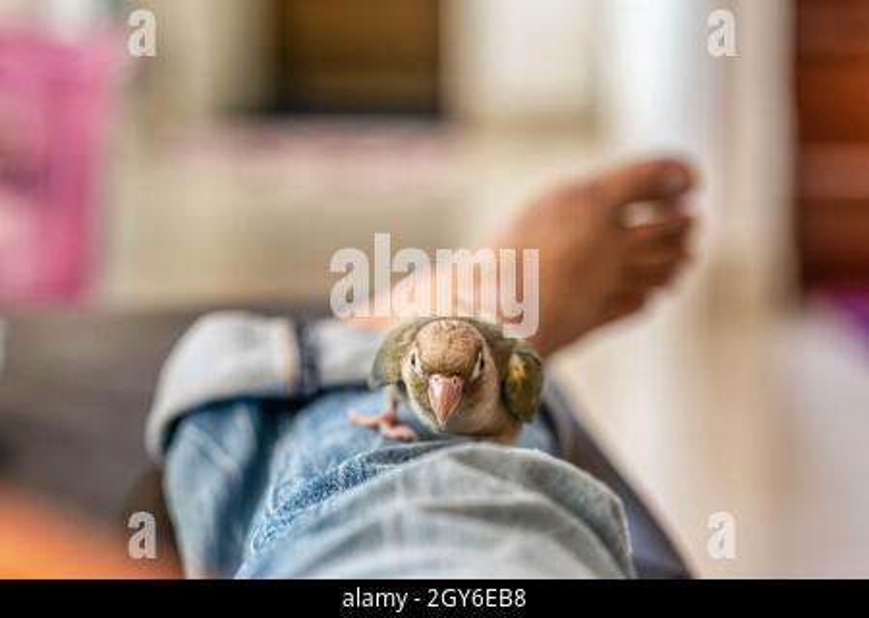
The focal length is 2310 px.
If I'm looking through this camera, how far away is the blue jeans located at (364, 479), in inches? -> roughly 37.1 in
